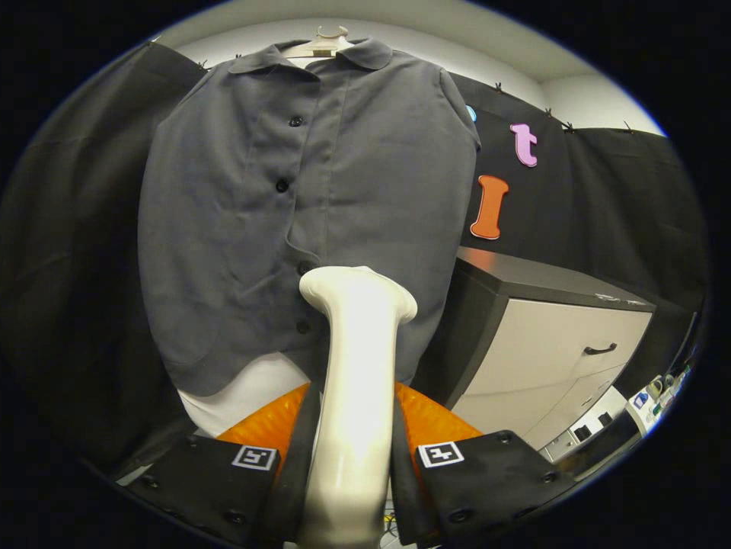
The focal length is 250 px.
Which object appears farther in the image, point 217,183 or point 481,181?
point 481,181

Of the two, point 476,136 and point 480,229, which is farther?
point 480,229

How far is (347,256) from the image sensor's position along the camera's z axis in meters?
0.288

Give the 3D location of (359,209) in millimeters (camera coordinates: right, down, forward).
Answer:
(-7, -87, 280)

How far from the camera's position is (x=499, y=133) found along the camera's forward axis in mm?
871

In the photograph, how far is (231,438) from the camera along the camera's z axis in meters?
0.069

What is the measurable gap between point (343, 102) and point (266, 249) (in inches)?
9.56

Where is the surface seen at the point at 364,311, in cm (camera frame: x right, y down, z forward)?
(-0.1, 2.5, 14.6)

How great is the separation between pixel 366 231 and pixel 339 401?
224 millimetres

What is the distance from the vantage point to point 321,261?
0.282 metres

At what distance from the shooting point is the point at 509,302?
0.232 metres

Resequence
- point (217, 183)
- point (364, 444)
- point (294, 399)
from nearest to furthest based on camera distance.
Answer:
1. point (364, 444)
2. point (294, 399)
3. point (217, 183)

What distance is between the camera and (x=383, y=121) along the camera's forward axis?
0.861 feet

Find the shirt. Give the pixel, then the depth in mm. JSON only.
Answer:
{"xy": [305, 214], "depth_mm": 272}

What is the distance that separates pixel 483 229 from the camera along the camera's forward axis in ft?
3.312

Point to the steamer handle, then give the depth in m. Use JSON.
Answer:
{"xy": [353, 381], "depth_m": 0.108}

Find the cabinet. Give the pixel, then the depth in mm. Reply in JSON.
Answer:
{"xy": [541, 344], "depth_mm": 253}

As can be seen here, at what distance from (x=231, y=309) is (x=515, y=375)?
38.8 centimetres

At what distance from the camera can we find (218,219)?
0.854ft

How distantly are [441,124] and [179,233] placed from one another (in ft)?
1.242
